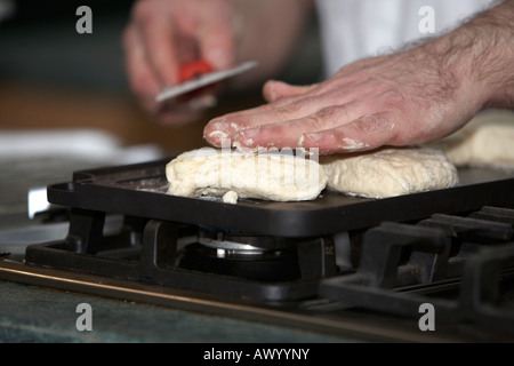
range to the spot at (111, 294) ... 743 mm
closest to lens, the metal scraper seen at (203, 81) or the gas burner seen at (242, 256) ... the gas burner
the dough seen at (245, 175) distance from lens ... 773 mm
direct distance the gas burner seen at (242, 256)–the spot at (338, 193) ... 80 mm
